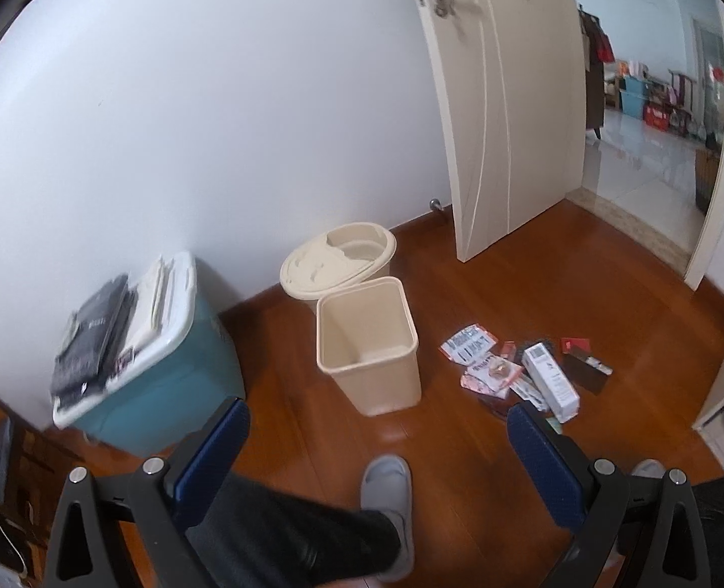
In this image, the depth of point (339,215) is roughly 1.068 metres.
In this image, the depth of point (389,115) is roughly 0.916 metres.
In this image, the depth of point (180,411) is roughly 0.720 metres.
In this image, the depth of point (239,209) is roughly 0.903 metres.
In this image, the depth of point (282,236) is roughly 1.024 metres.
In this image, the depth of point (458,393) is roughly 0.729 metres.
